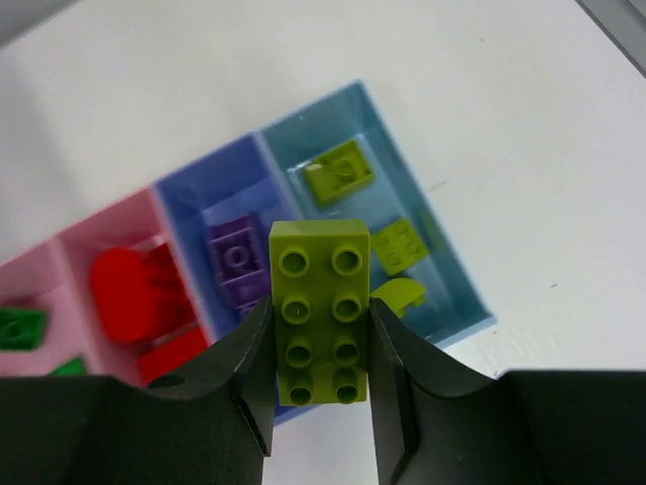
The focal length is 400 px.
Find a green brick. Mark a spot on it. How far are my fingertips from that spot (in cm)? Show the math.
Where the fingertips would meet: at (322, 305), depth ≈ 14.9 cm
Green brick: at (319, 258), depth ≈ 12.5 cm
Ahead = object depth - fingertip depth = 12.5 - 14.9 = -2.4 cm
Right of the fingertips ≈ -0.1 cm
Down from the fingertips ≈ -1.8 cm
Total distance = sqrt(ahead^2 + right^2 + down^2) = sqrt((-2.4)^2 + (-0.1)^2 + (-1.8)^2) = 3.0 cm
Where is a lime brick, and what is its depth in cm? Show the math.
Position in the image: (398, 247)
Edges: (386, 226), (409, 265)
Apparent span = sqrt((409 - 386)^2 + (265 - 226)^2) = 45 px
True span ≈ 3.2 cm
Distance from the camera = focal length * true span / apparent span = 400 * 3.2 / 45 = 28.4 cm
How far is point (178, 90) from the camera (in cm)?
34.6
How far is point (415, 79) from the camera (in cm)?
32.3
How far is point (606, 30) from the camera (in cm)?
31.3
